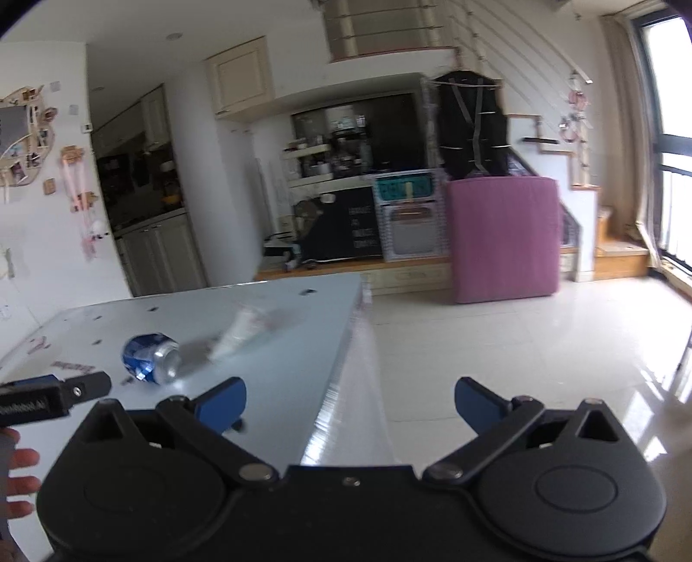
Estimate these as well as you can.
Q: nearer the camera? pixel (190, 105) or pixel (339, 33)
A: pixel (339, 33)
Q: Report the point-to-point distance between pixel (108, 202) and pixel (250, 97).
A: approximately 2.31 m
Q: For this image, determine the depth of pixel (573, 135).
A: approximately 1.51 m
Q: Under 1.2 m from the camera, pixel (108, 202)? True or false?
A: false
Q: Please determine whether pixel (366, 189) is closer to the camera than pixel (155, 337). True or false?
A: false
